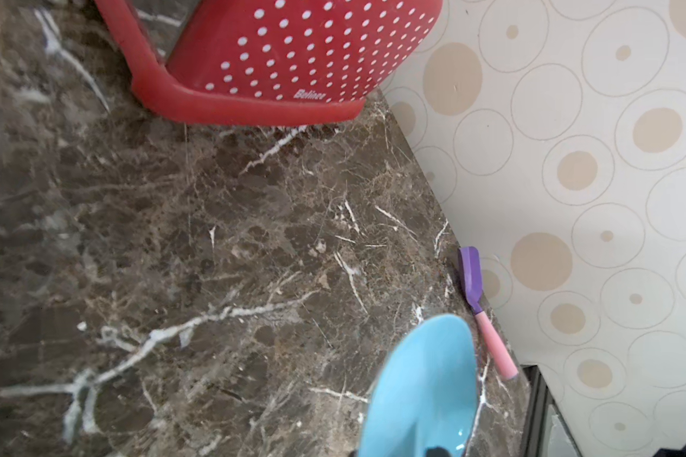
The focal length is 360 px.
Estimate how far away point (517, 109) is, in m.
0.59
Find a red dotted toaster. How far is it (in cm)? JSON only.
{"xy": [316, 10], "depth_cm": 25.8}
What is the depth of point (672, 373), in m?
0.62
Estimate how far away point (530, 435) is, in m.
0.59
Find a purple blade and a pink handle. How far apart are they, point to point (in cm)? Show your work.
Purple blade: pixel (468, 253), depth: about 59.1 cm
Pink handle: pixel (497, 348), depth: about 56.1 cm
Gap across the image: about 14.2 cm
Depth gap = 59.1 - 56.1 = 3.0 cm
Straight-line distance = sqrt(gap across the image^2 + depth gap^2) = sqrt(14.2^2 + 3.0^2) = 14.5 cm
